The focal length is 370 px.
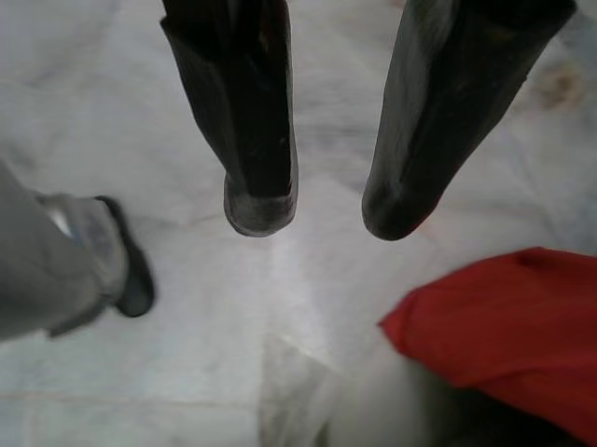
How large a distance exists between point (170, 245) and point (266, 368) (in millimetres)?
250

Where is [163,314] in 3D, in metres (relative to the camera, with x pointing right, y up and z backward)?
(-0.211, -0.134, -0.569)

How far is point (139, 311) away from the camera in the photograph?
1.806ft

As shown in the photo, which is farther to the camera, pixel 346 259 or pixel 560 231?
pixel 560 231

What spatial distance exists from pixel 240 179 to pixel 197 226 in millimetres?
549

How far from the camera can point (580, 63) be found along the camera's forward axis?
88.7cm

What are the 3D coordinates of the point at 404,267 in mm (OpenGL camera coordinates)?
(187, -72, -664)

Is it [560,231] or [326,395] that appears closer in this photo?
[326,395]

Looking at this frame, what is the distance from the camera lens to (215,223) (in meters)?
0.605

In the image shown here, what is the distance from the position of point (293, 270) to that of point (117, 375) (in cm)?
30.9

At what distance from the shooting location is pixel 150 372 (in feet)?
1.816

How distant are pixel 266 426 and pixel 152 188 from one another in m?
0.419

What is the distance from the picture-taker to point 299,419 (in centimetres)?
59.1

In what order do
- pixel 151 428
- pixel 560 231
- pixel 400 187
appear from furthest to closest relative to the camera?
1. pixel 560 231
2. pixel 151 428
3. pixel 400 187

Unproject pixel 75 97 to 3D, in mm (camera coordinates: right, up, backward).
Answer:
(-361, 210, -585)

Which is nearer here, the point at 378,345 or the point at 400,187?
the point at 400,187

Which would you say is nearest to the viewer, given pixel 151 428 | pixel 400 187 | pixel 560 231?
pixel 400 187

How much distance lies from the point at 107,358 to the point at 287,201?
57.6 centimetres

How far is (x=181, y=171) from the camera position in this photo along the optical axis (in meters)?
0.604

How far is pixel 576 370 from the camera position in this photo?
352 millimetres

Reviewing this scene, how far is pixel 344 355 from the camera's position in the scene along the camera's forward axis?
620 millimetres

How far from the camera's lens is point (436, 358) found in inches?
21.57
